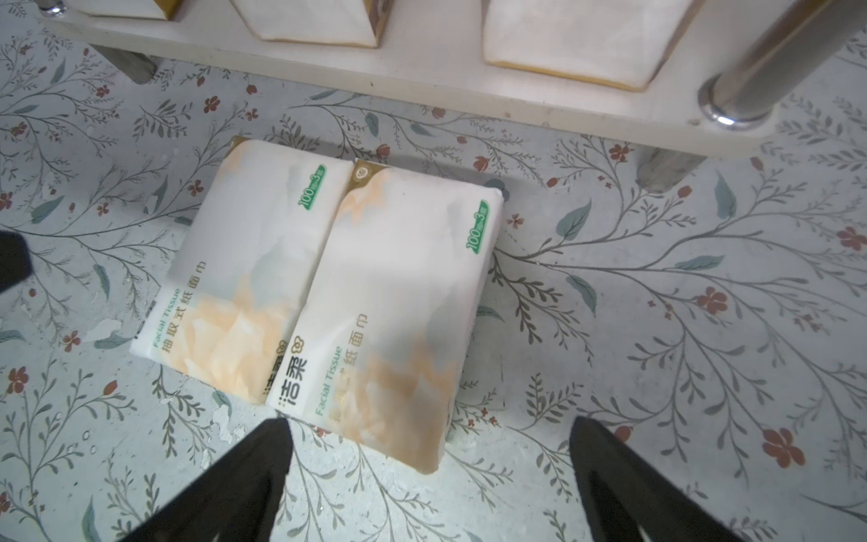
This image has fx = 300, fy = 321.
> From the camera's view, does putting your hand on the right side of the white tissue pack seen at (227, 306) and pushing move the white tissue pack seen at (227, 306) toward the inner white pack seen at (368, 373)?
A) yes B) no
B) no
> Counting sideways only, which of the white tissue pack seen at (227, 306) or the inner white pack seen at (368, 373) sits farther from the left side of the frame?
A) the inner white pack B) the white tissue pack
A) the inner white pack
